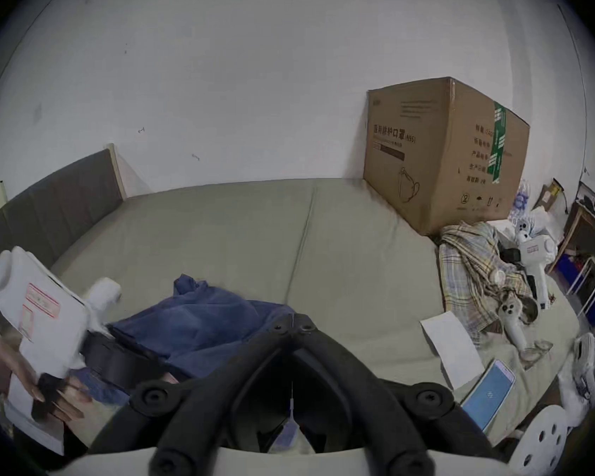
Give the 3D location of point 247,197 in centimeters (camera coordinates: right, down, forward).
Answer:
(-21.2, -17.5, 82.8)

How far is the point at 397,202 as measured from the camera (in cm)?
71.7

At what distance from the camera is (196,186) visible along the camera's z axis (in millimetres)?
998

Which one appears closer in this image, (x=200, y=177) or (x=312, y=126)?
(x=312, y=126)

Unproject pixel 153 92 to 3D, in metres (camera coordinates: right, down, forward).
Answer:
(-0.772, -0.776, 0.691)

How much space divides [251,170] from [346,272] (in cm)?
80.1

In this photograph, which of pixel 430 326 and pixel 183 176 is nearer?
pixel 430 326

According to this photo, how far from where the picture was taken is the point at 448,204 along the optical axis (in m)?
0.512

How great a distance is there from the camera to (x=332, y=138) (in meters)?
0.941

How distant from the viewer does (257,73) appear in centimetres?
72.8

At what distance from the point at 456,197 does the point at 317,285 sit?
1.717 feet

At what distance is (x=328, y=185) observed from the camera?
0.949 meters

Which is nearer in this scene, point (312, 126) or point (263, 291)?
point (263, 291)

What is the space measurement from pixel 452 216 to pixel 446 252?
171 mm

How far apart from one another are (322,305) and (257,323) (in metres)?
0.130

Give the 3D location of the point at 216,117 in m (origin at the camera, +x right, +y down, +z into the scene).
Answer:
(-0.408, -0.604, 0.832)

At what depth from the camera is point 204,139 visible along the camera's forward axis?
2.916ft

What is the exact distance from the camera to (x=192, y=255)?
1.606 ft

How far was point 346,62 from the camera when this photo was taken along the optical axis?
0.712 meters

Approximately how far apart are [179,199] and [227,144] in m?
0.368

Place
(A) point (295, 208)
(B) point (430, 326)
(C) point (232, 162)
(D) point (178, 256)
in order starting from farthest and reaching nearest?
(C) point (232, 162)
(A) point (295, 208)
(D) point (178, 256)
(B) point (430, 326)

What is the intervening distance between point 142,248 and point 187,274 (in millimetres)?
251

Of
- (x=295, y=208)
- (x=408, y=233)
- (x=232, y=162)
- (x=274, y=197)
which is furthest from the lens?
(x=232, y=162)
